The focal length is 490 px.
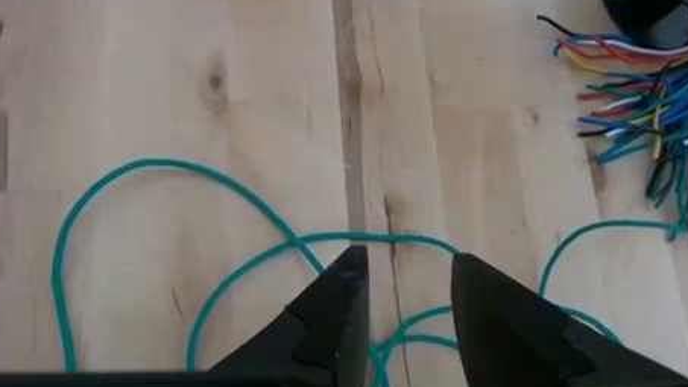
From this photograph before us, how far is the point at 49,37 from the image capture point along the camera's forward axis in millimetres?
178

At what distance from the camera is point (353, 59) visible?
21.5 centimetres

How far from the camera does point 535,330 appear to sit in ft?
0.225

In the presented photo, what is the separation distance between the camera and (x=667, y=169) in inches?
9.88

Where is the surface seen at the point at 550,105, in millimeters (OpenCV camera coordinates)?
(105, -45, 245)

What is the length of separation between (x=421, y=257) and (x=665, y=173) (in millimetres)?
152

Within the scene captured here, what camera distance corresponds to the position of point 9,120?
16.7 cm

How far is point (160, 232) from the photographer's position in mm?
173

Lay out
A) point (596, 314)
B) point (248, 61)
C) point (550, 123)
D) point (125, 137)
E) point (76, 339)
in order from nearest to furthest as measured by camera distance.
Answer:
point (76, 339) → point (125, 137) → point (248, 61) → point (596, 314) → point (550, 123)

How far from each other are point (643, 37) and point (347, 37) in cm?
18.2

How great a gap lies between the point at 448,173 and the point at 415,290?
0.178ft

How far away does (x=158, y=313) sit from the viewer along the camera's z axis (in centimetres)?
16.6

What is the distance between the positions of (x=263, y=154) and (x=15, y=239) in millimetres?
85

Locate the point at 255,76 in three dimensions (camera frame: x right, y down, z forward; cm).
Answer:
(-3.5, -4.7, 19.9)

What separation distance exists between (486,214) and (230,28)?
0.135 meters

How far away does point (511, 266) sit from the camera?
0.700 feet

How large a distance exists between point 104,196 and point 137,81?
0.045 meters

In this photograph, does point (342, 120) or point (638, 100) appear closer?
point (342, 120)

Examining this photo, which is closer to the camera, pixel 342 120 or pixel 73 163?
pixel 73 163

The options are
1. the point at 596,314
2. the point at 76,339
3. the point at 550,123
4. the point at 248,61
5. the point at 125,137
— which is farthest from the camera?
the point at 550,123

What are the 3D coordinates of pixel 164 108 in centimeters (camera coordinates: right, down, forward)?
(-6.6, -3.1, 18.4)

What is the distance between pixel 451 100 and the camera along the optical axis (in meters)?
0.226

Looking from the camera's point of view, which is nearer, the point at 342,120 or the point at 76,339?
the point at 76,339
